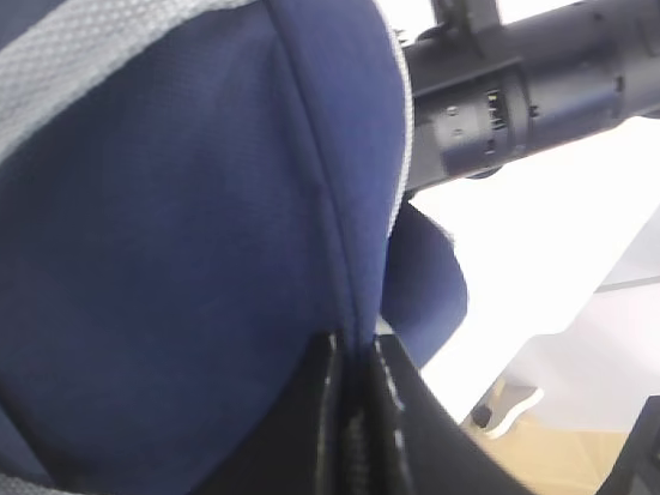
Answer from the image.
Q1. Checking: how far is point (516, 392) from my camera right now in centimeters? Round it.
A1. 148 centimeters

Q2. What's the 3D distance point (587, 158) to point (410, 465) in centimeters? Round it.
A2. 65 centimeters

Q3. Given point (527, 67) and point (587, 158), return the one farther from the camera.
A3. point (587, 158)

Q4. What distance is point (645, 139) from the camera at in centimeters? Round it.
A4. 75 centimeters

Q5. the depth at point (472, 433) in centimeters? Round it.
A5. 147 centimeters

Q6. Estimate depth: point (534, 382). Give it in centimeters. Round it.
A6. 143 centimeters

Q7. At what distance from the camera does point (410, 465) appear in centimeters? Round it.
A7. 7 centimeters

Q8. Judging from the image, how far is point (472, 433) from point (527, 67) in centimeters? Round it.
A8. 137 centimeters

